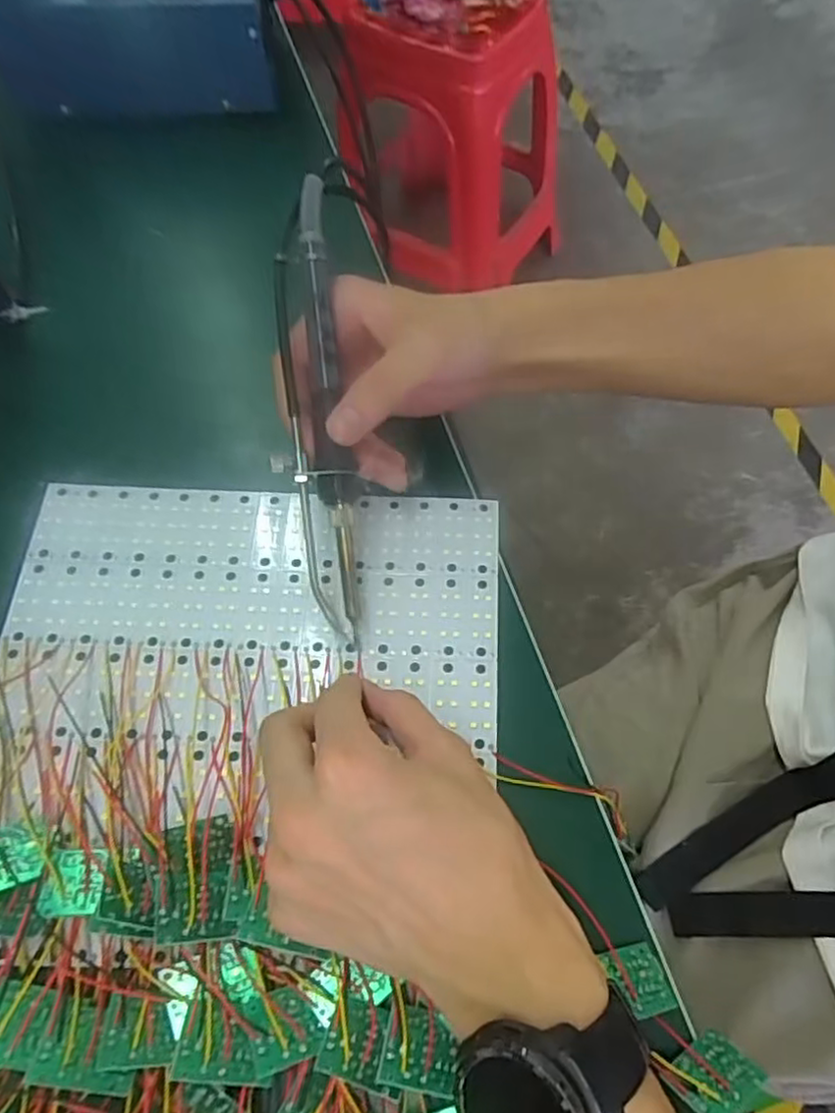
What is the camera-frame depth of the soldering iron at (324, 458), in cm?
31.3
